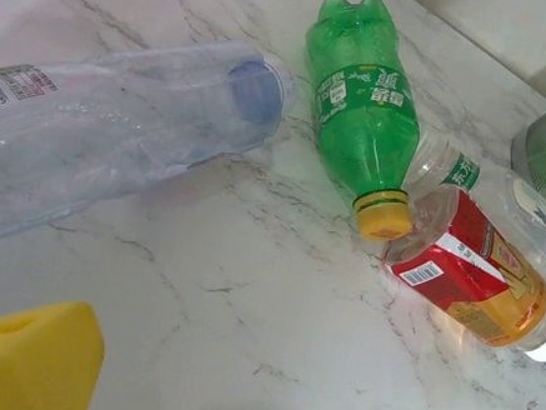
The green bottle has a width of 0.06 metres.
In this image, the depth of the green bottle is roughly 0.27 metres.
